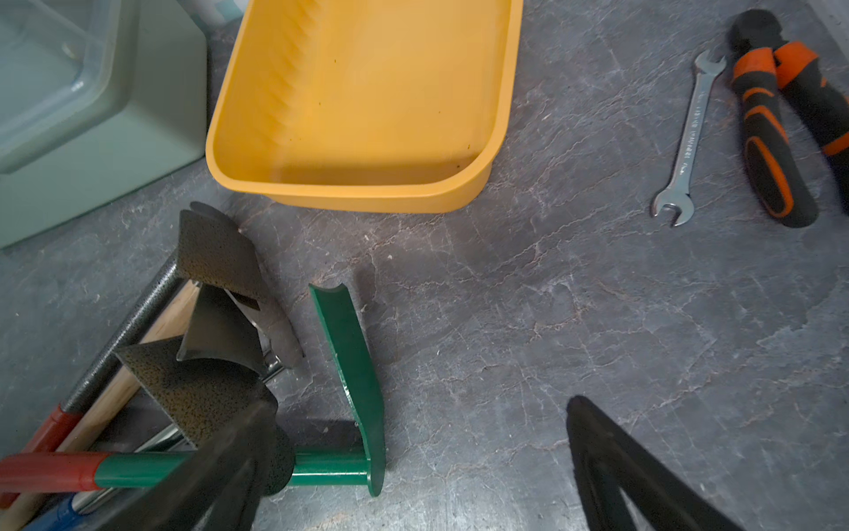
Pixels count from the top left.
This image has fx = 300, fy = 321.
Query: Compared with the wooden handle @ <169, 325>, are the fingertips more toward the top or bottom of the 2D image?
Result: Bottom.
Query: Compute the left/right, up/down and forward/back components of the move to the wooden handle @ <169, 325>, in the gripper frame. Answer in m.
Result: Left by 0.235 meters, down by 0.091 meters and forward by 0.159 meters.
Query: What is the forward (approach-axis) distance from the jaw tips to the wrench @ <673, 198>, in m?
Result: Roughly 0.145 meters.
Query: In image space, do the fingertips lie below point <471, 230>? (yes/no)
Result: Yes.
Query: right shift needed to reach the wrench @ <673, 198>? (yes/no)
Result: yes
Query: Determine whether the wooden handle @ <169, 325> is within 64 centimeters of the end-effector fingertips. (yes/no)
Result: yes
